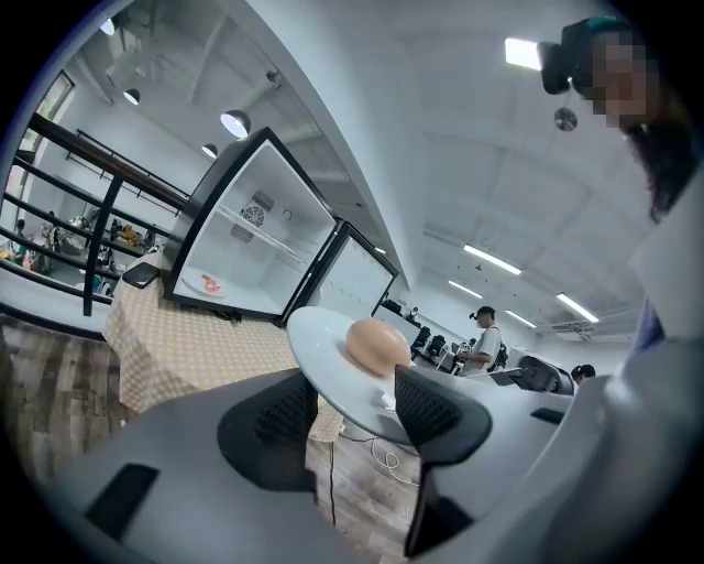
**Question:** Estimate depth: the spot at pixel (397, 170). Answer in m. Digits only.
**Answer:** 2.07

**Question:** Depth reading at the spot at pixel (320, 379)? Answer in m. Digits only.
**Answer:** 0.08

**Question:** How far off is the spot at pixel (320, 379) from the spot at pixel (407, 272)? Answer in m. Digits only.
**Answer:** 4.83

**Question:** How far into the scene is the spot at pixel (407, 272), counting from the camera? Answer in m. Digits only.
**Answer:** 4.64

**Question:** Compared to the spot at pixel (321, 198), how much farther from the lens is the spot at pixel (421, 230)? Answer in m. Digits only.
**Answer:** 3.49

